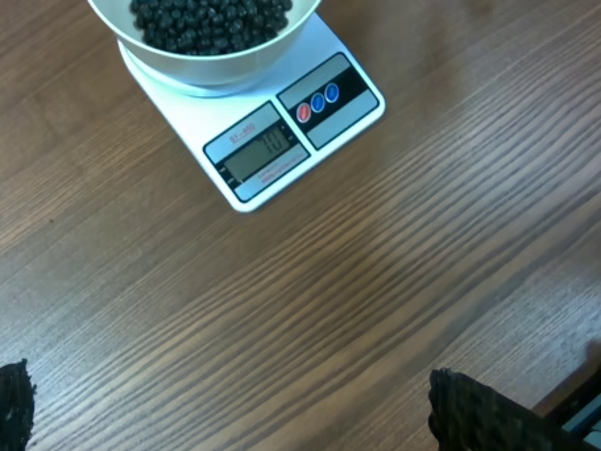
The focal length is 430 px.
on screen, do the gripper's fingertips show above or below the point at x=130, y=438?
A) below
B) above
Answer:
B
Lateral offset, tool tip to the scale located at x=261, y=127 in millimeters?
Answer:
15 millimetres right
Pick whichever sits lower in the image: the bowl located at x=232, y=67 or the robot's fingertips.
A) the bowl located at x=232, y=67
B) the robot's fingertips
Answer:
B
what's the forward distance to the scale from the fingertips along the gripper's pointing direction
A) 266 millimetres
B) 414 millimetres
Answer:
A
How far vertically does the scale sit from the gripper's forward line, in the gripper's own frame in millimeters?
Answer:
4 millimetres up
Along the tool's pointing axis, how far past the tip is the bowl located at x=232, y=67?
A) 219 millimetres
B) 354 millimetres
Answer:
A
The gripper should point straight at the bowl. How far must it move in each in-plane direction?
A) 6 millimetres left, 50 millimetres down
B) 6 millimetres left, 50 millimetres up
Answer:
B
